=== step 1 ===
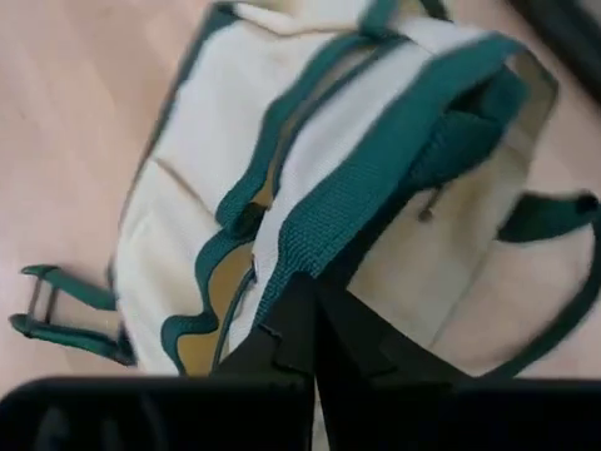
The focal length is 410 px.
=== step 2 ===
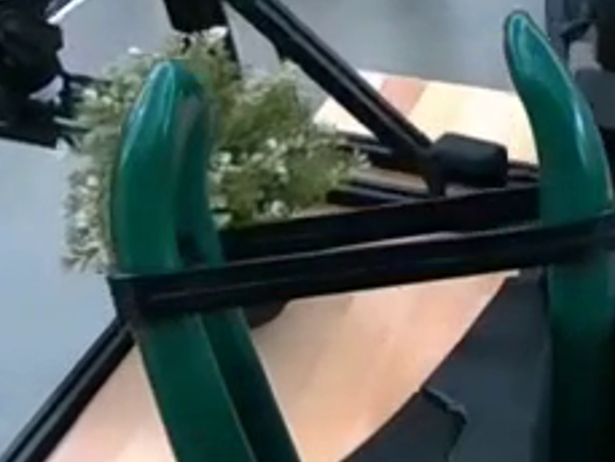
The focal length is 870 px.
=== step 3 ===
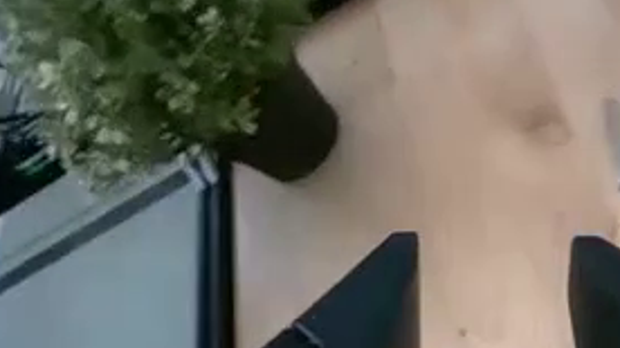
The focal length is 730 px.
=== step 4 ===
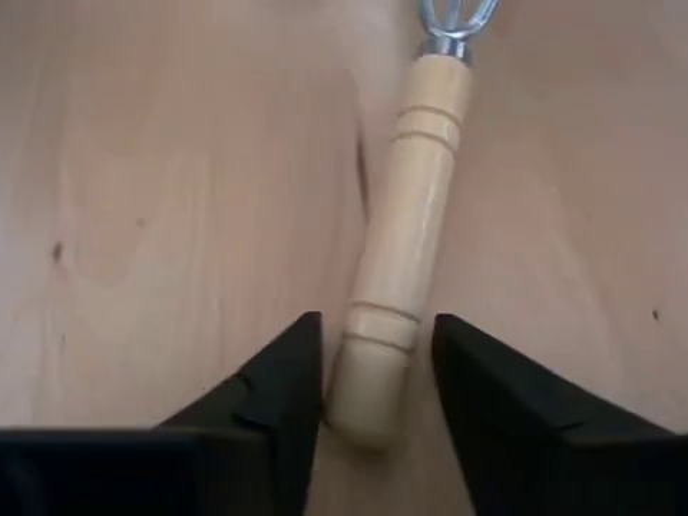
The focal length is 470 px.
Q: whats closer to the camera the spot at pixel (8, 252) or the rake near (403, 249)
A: The rake near (403, 249)
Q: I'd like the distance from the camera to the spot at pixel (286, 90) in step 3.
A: 17.5 inches
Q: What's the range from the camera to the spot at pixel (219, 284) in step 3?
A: 19.3 inches
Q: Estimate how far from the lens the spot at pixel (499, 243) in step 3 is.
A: 14.7 inches
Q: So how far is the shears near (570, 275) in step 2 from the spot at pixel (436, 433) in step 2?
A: 1.4 inches
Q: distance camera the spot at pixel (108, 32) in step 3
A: 14.2 inches
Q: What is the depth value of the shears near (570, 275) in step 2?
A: 3.7 inches
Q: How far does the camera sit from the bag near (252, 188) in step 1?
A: 6.3 inches
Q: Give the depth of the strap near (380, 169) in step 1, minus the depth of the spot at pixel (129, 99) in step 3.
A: -9.7 inches
